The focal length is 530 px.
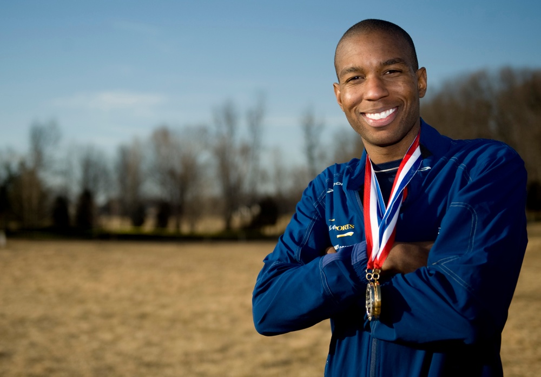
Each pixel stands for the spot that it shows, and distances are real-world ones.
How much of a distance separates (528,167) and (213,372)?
39491mm

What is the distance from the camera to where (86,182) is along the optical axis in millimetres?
60875

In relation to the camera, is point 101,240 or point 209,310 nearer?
point 209,310

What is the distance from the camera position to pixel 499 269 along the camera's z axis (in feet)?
6.01

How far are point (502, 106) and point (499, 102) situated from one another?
93cm

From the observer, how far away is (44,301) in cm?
1461

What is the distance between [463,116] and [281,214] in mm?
19518

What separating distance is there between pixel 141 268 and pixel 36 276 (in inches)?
155

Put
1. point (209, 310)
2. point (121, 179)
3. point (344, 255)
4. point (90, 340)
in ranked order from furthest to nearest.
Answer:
point (121, 179), point (209, 310), point (90, 340), point (344, 255)

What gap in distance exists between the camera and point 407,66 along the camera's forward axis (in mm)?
2150

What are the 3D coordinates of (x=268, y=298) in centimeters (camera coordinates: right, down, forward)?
(-1, 46, 221)

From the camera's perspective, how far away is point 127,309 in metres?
13.6

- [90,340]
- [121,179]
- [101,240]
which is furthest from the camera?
[121,179]

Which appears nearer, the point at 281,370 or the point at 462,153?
the point at 462,153

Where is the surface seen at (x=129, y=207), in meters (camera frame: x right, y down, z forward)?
(-15.67, 2.08, 58.84)

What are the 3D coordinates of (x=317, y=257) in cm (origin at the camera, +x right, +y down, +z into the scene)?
(19, 28, 212)

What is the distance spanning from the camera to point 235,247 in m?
34.6

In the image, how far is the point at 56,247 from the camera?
2900cm

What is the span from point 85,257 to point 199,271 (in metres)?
6.67

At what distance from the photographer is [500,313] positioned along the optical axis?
1840 mm

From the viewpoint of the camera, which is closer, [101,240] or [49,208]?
[101,240]

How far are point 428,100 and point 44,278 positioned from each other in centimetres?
4485

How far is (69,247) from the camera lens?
97.6ft
